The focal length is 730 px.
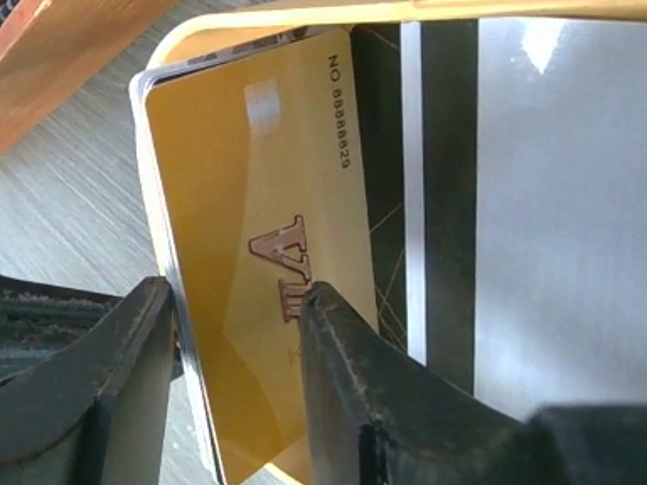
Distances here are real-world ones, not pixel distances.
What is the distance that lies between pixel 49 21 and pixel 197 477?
206 mm

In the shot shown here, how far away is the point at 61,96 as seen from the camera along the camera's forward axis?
0.270 m

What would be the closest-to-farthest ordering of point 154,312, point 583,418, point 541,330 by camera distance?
point 583,418, point 154,312, point 541,330

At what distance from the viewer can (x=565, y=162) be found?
0.126 metres

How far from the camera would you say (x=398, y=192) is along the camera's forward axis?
0.154 metres

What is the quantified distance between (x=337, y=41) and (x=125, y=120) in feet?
0.414

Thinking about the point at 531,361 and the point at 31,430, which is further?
the point at 531,361

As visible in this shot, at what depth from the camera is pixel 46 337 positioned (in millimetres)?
161

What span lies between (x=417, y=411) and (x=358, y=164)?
0.264ft

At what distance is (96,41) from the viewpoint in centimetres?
20.7

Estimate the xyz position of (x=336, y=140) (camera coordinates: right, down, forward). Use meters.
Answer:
(0.002, -0.021, 0.148)

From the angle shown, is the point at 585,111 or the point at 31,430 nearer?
the point at 31,430

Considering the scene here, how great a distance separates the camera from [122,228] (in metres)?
0.277

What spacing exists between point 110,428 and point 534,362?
0.095m

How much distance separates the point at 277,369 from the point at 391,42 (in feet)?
0.229

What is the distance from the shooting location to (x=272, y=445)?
0.157 m

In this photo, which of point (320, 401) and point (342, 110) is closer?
point (320, 401)

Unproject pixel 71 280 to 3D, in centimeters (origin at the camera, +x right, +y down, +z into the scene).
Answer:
(-12.0, 1.8, 33.8)

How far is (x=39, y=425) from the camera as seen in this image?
73 millimetres

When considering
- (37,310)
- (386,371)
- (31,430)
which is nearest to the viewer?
(31,430)

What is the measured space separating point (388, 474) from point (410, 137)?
10.0 centimetres

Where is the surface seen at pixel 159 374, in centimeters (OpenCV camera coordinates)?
(-2.6, 2.1, 11.3)

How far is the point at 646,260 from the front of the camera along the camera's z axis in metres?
0.123
